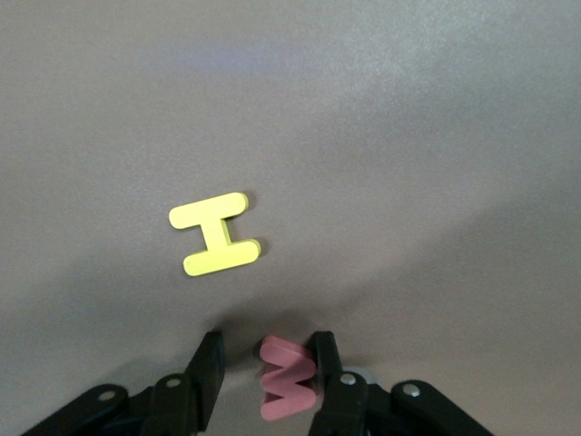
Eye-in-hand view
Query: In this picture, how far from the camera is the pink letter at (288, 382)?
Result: About 0.150 m.
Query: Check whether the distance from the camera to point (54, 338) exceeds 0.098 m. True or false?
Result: True.
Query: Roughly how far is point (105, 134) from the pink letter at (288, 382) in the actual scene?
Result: About 0.130 m.
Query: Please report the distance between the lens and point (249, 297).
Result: About 0.153 m.
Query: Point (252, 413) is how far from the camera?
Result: About 0.160 m.
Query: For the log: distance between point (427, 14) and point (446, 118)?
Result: About 0.041 m.
